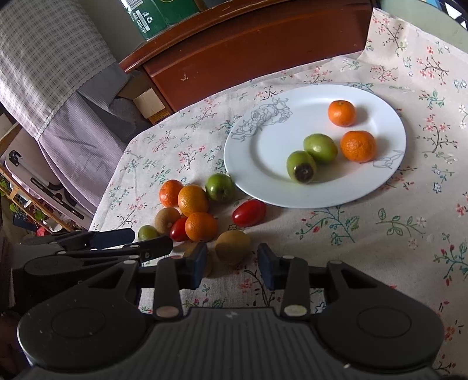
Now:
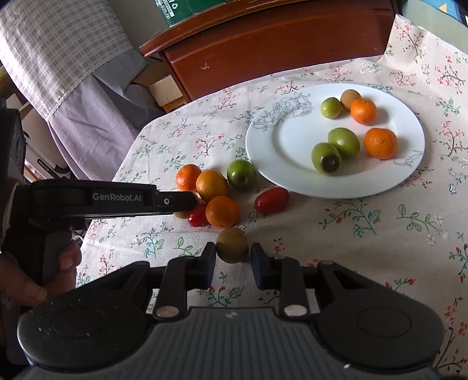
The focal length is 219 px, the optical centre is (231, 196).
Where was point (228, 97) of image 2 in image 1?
[209, 106]
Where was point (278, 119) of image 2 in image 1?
[256, 128]
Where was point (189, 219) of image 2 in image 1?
[172, 234]
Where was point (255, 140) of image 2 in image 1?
[233, 151]
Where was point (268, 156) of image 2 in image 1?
[246, 168]
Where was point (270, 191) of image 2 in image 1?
[247, 204]
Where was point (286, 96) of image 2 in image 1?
[264, 102]
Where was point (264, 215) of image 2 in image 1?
[243, 227]
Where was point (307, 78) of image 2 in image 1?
[286, 81]
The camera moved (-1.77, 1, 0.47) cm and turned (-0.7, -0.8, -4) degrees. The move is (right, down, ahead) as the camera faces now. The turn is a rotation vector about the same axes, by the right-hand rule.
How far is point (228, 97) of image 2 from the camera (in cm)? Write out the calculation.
Match in image 1: (209, 106)
Lens distortion: too large to triangulate
Depth ≈ 37.4 cm
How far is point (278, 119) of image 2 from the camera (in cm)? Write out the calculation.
Match in image 1: (256, 128)
Lens distortion: too large to triangulate
Depth ≈ 26.1 cm
